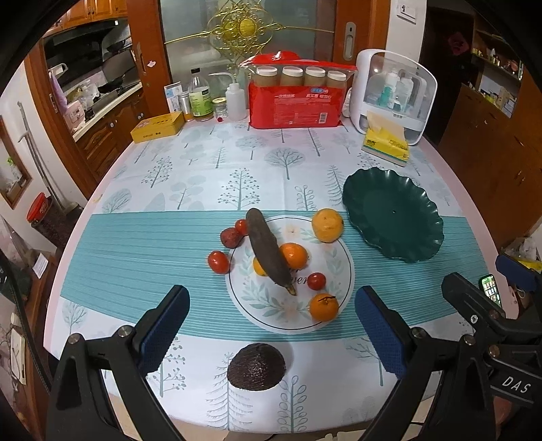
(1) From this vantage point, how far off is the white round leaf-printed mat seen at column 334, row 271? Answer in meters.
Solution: Approximately 0.309 meters.
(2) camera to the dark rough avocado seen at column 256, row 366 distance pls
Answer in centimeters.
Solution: 18.9 centimeters.
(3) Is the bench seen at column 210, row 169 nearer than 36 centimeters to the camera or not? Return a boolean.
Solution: False
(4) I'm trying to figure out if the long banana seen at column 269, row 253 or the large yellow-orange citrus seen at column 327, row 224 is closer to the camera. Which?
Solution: The long banana is nearer.
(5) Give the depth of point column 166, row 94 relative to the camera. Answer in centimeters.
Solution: Looks like 57.2 centimeters.
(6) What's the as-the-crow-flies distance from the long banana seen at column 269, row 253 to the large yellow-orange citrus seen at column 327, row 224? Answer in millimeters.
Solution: It's about 105 millimeters.
